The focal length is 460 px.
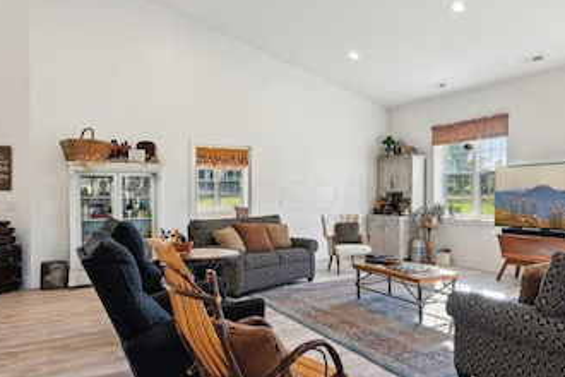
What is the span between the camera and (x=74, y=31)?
6550 millimetres

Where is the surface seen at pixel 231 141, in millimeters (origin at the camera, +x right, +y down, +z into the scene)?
(-713, -724, 7445)

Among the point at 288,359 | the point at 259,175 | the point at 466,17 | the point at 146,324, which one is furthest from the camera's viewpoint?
the point at 259,175

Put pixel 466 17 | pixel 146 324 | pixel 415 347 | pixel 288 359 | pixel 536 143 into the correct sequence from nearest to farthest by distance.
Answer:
1. pixel 288 359
2. pixel 146 324
3. pixel 415 347
4. pixel 466 17
5. pixel 536 143

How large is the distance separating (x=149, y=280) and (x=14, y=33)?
4.34 metres

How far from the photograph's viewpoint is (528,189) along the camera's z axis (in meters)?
5.81

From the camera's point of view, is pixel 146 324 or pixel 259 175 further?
pixel 259 175

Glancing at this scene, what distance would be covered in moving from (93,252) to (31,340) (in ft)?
7.49

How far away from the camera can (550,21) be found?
4507mm

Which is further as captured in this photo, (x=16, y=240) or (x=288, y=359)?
(x=16, y=240)

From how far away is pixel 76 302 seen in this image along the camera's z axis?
550 centimetres

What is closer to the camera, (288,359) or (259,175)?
(288,359)

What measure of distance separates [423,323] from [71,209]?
4.56 meters

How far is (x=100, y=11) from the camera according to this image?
6.68 meters

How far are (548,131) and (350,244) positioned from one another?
10.4 feet

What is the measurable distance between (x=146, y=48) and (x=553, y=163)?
5.75 meters

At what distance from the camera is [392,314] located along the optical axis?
4356mm

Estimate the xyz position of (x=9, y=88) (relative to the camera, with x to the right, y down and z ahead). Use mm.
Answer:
(-3310, -1240, 6458)

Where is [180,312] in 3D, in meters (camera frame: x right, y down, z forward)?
(-0.42, 0.54, 2.09)

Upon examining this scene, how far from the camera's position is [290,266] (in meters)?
6.01

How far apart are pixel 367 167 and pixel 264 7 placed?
3627mm

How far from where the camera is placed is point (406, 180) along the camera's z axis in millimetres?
7830

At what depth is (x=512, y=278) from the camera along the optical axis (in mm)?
5915
